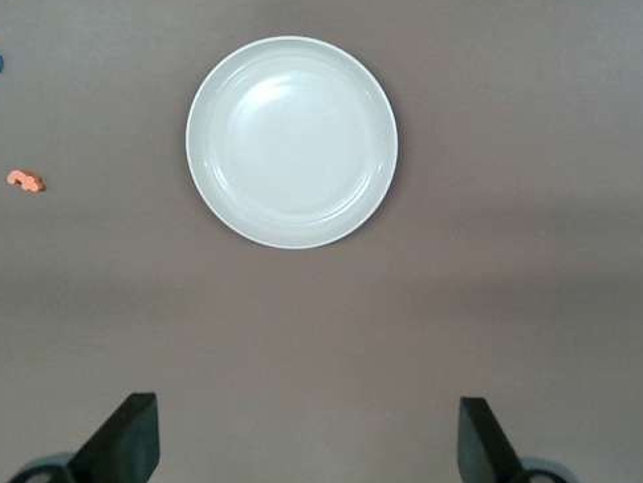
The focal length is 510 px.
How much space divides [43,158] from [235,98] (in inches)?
8.13

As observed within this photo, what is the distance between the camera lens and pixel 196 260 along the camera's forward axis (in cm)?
54.0

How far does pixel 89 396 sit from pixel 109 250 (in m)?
0.174

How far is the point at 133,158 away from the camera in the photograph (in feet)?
1.694

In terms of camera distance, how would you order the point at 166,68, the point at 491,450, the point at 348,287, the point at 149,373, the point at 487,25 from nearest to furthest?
the point at 491,450, the point at 487,25, the point at 166,68, the point at 348,287, the point at 149,373

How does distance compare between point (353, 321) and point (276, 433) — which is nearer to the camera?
point (353, 321)

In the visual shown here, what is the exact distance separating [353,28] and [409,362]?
13.63 inches

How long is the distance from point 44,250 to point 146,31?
0.250 m

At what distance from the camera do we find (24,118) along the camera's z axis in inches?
20.15

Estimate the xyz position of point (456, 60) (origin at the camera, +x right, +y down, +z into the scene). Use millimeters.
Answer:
(128, -171, 471)

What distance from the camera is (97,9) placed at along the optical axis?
0.480 meters

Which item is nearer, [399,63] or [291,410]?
[399,63]

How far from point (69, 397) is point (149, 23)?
1.355 feet

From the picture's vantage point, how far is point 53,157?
0.521m

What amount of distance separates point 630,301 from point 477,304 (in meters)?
0.160

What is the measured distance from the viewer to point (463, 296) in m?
0.532

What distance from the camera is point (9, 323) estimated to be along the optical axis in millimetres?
572

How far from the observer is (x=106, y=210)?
532 mm

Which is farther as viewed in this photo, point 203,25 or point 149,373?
point 149,373

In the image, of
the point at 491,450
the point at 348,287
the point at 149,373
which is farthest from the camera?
the point at 149,373

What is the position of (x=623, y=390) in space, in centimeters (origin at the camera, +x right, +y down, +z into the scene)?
(33.0, 16.3, 54.7)

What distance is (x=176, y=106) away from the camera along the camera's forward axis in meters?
0.500

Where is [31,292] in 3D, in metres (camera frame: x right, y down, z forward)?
(-0.309, 0.054, 0.561)
